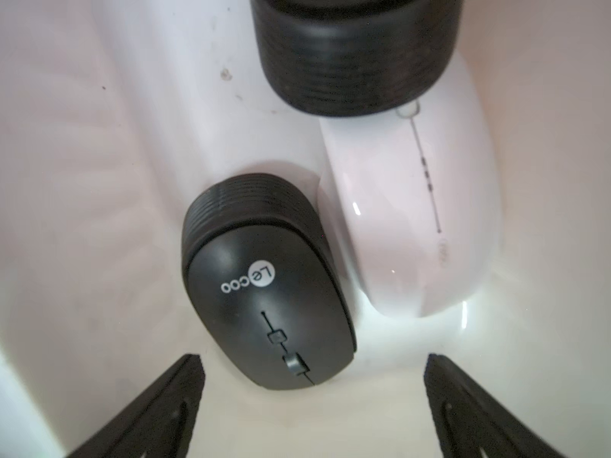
Tell me how far into the scene the pale mouse at [412, 221] sits, measured from the camera. Round it.
Answer:
9 cm
Guess how far the surface at [62, 143] is from the lens. Round it.
Answer:
9 cm
Estimate the camera's range to the black mouse at [265, 302]. Round it.
Answer:
10 cm
How far away from the viewer does the white storage box at [23, 199] sit? Round it.
Answer:
7 cm
Could you check which is nearer to the camera, the surface at [117, 297] or the surface at [429, 423]?
Answer:
The surface at [117, 297]
How much distance lies between the surface at [56, 57] and the black mouse at [265, 302], point to point? Round it.
Answer:
11 cm
What's the distance to the surface at [380, 255] from the camera position? Round it.
Answer:
9 cm
